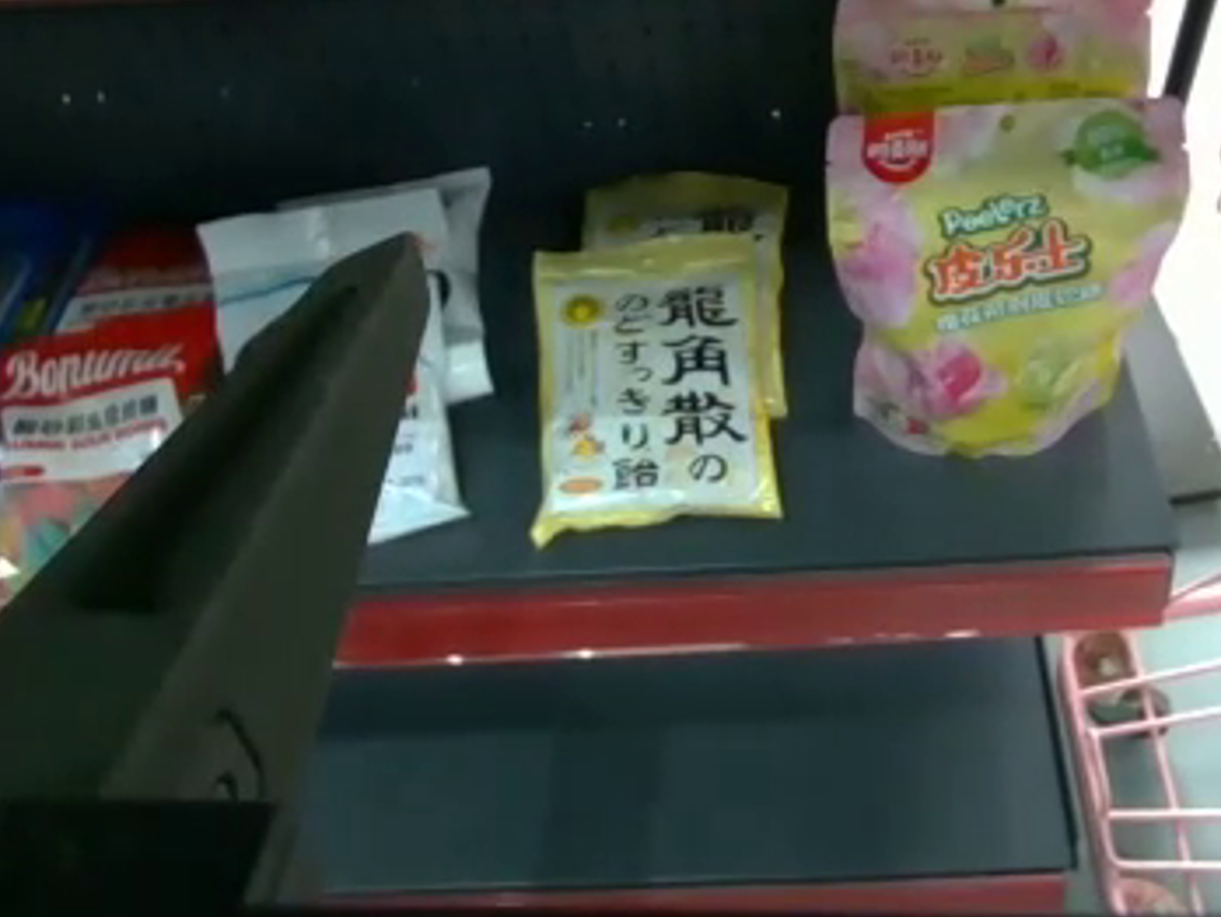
Operator: Would a ruler show the yellow packet located at (648,313) as wider than 5 cm? (Y/N)
Robot: Y
Operator: For this image, determine the depth of the yellow packet located at (648,313). Report lengths in cm.
Robot: approx. 67.1 cm
